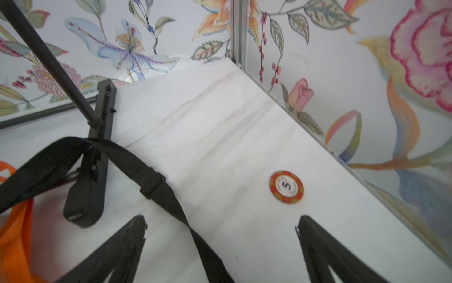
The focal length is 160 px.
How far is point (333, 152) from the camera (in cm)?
28.3
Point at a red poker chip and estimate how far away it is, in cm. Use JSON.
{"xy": [286, 186], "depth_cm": 19.6}
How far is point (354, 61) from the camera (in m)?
0.21
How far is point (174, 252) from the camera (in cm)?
16.2
